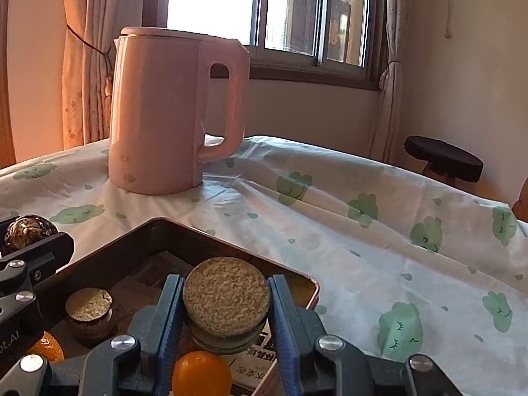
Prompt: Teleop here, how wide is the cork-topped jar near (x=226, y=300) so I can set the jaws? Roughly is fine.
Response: About 3 cm.

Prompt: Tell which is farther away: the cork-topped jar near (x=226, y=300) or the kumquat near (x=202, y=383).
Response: The kumquat is the more distant one.

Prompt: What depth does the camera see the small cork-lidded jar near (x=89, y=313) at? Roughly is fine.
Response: 18 cm from the camera.

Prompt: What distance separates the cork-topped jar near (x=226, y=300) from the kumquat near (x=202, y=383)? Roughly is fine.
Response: The distance is about 7 cm.

